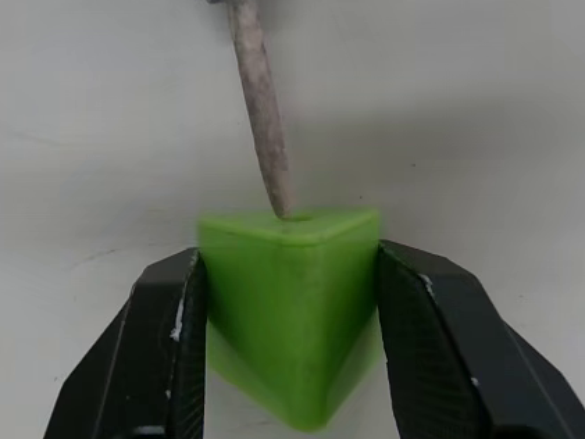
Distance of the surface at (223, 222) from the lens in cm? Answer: 8.8 cm
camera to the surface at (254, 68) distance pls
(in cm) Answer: 9.0 cm
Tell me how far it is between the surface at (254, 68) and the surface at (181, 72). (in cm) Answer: 1.6 cm
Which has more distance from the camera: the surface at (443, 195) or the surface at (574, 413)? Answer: the surface at (443, 195)
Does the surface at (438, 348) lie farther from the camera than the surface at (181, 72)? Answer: no
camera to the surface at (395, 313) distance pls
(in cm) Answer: 8.4 cm
